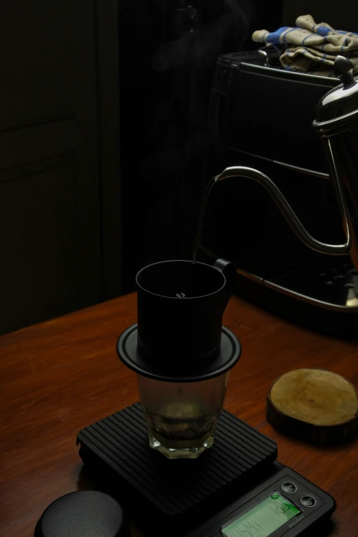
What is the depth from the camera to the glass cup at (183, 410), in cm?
73.8
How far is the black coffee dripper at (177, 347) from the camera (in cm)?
71.4
